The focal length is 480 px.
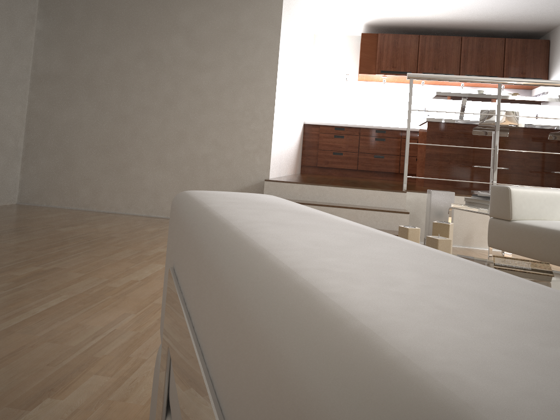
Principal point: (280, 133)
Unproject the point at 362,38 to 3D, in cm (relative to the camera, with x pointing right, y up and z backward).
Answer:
(127, 147, -737)

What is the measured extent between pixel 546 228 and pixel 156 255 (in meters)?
2.22

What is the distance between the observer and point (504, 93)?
7.61 m

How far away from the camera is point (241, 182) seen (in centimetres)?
444

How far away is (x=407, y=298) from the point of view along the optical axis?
184 millimetres

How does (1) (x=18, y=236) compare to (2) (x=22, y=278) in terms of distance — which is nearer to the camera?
(2) (x=22, y=278)

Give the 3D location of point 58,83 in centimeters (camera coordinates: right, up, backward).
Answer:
(-220, 49, -476)

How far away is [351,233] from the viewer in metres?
0.35

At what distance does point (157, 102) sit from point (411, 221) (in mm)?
2595

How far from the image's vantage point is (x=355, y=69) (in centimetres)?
797

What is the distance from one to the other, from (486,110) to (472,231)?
4.42 feet

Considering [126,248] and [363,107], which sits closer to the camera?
[126,248]

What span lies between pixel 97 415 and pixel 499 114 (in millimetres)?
3941

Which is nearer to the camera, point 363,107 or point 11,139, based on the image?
point 11,139

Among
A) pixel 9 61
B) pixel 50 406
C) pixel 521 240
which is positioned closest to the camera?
pixel 50 406

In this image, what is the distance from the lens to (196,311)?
342 mm

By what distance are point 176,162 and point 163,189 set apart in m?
0.29

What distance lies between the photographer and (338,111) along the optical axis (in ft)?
26.1

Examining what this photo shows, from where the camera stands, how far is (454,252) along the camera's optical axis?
3813 millimetres

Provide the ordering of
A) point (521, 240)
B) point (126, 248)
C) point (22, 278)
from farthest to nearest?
point (126, 248), point (521, 240), point (22, 278)

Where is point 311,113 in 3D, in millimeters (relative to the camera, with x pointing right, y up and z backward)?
(526, 333, -8007)

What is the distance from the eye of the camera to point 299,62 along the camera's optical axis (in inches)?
244

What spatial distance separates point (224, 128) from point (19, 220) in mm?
1844
